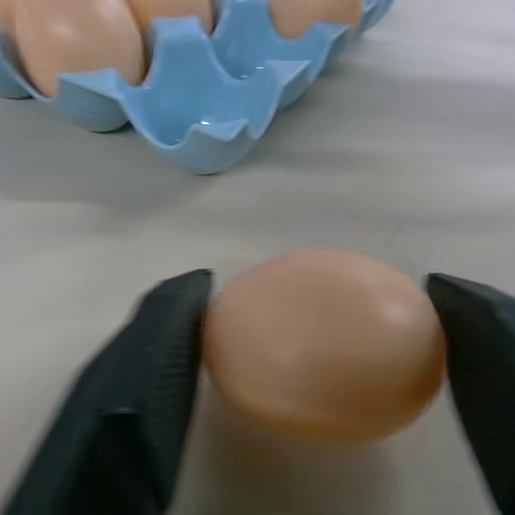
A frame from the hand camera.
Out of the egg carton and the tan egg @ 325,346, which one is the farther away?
egg carton
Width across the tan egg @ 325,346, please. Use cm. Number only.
4.9
